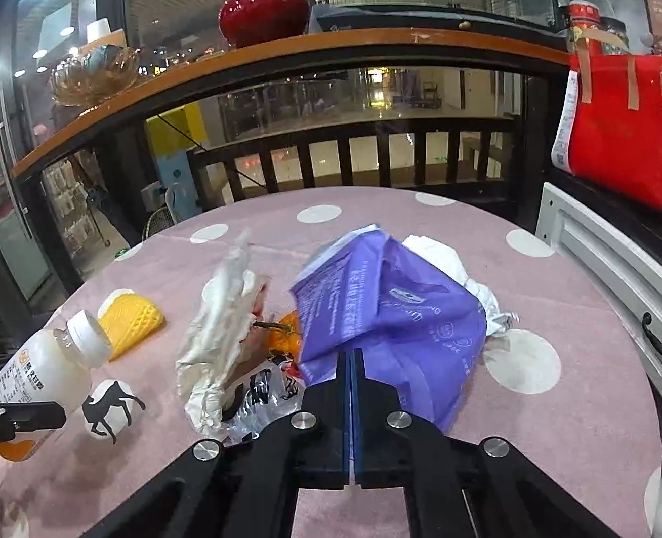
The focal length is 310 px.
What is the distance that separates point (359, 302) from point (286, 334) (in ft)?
0.277

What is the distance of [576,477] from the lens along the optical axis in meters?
0.116

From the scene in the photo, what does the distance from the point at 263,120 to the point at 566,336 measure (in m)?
1.158

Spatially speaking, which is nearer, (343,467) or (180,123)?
(343,467)

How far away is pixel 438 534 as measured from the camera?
0.126ft

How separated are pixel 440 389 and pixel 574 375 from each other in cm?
15.4

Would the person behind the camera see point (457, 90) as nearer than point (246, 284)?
No

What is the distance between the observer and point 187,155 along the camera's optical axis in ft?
3.338

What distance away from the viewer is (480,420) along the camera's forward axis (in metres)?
0.174

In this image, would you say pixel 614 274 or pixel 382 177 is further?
pixel 382 177

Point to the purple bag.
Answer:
(388,303)

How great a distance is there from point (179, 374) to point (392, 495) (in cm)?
14.1

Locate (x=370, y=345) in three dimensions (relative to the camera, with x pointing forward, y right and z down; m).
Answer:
(0.129, 0.017, 0.032)

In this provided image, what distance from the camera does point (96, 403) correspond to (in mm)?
221

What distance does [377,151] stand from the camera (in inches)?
42.07

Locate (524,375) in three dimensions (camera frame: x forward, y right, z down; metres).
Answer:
(0.195, 0.147, 0.081)

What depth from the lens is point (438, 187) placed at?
1127mm

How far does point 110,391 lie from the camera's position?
0.764 feet
